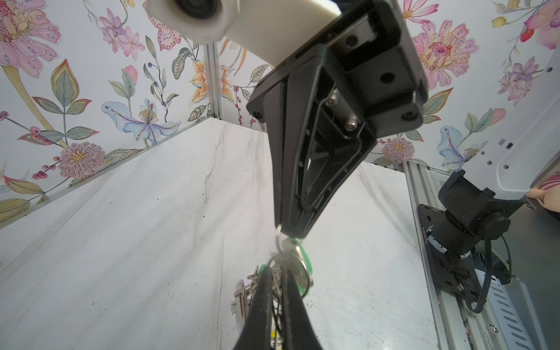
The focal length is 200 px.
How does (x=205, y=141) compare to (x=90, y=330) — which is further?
(x=205, y=141)

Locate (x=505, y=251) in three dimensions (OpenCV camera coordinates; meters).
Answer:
(0.454, 0.153, 0.390)

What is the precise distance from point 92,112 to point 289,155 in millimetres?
572

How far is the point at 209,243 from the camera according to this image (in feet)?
1.165

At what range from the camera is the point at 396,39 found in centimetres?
9.1

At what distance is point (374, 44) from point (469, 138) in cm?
66.7

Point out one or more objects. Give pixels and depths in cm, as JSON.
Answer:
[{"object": "green-tagged key", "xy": [302, 273], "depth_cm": 9.4}]

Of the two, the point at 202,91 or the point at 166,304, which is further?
the point at 202,91

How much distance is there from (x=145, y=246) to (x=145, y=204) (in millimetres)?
102

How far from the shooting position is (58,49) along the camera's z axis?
0.376 meters

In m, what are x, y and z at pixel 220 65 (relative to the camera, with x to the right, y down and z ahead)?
(-0.214, -0.370, 0.745)

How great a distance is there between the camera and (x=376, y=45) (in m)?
0.098

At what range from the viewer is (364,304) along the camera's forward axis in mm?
298

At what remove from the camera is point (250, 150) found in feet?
2.017

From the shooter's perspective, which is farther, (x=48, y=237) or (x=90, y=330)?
(x=48, y=237)

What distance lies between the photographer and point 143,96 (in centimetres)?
55.4

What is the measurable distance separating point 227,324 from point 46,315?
0.234 metres

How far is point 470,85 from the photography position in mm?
499
